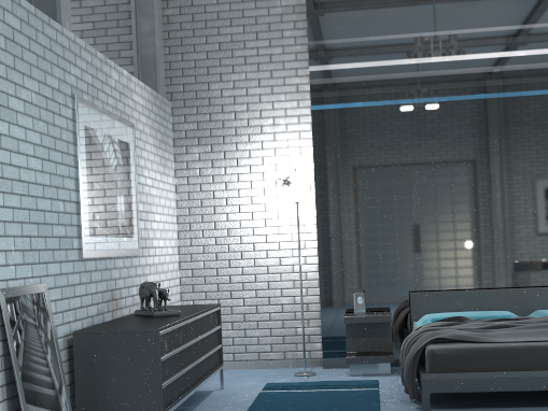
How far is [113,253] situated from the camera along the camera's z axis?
6.52m

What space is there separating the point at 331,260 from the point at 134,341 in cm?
345

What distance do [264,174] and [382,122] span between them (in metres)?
1.17

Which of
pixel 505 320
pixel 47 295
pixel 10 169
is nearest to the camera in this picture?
pixel 10 169

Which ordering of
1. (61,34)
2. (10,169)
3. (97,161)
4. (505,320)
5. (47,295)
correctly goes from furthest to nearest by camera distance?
(505,320)
(97,161)
(61,34)
(47,295)
(10,169)

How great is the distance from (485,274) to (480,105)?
148 cm

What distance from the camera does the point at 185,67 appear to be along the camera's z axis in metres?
8.91

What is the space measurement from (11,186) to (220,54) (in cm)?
440

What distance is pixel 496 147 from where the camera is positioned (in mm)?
8454

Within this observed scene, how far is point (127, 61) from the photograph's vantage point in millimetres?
8968

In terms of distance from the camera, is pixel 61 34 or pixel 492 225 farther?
pixel 492 225

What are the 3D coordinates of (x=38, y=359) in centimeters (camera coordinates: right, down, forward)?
(-120, 79, 479)

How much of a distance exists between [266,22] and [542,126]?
8.61ft

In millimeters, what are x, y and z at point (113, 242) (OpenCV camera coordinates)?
(-1109, 256, 6547)

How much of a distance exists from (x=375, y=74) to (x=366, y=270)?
68.5 inches

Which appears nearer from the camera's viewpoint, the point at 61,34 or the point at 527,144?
the point at 61,34

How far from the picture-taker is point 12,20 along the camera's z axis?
4906 mm

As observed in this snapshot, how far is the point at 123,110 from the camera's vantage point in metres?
7.09

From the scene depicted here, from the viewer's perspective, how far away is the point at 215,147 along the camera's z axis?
29.0 feet

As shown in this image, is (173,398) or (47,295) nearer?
(47,295)

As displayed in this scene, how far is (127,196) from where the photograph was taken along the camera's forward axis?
276 inches

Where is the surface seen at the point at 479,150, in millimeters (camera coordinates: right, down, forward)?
(1792, -481, 8463)

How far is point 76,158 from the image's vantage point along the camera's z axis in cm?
584
